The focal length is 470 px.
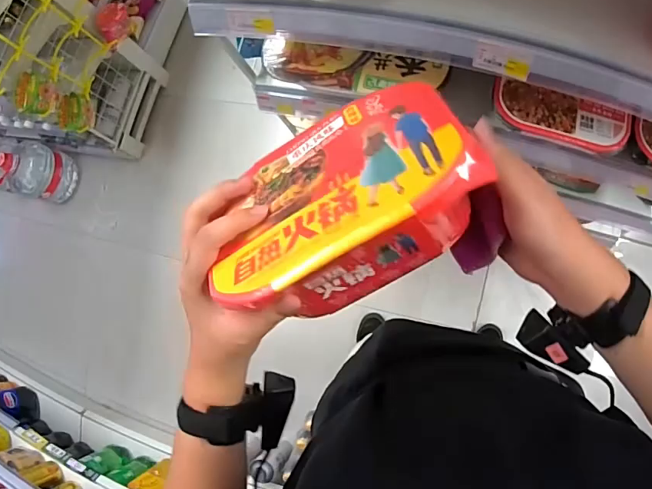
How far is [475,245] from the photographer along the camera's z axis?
0.347 metres

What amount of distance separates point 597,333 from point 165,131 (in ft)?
5.438

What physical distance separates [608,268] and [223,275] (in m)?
0.274

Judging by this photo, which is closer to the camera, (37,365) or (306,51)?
(306,51)

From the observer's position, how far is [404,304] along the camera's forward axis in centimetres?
139.2

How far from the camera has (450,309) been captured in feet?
4.430

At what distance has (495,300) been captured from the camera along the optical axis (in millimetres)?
1329

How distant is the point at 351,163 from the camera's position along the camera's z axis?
1.007 ft

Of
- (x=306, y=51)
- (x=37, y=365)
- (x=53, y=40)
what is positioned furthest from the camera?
(x=37, y=365)

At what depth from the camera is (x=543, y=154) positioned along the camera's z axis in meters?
0.692

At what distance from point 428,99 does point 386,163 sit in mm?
60

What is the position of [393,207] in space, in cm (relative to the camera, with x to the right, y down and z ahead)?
(3.8, -2.1, 26.6)

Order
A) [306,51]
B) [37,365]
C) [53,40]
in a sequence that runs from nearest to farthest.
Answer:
[306,51] < [53,40] < [37,365]

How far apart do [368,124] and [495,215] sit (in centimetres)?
11.1

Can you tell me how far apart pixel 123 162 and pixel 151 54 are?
16.18 inches

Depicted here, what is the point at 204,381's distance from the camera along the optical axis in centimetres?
35.4

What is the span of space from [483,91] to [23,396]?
1.710 m

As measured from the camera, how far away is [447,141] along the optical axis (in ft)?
0.893

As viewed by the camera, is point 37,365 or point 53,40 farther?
point 37,365

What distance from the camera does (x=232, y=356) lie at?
0.348m

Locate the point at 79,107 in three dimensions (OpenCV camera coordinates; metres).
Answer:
(-0.700, -0.387, 1.159)

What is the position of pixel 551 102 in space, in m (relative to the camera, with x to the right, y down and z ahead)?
(0.252, -0.165, 0.475)
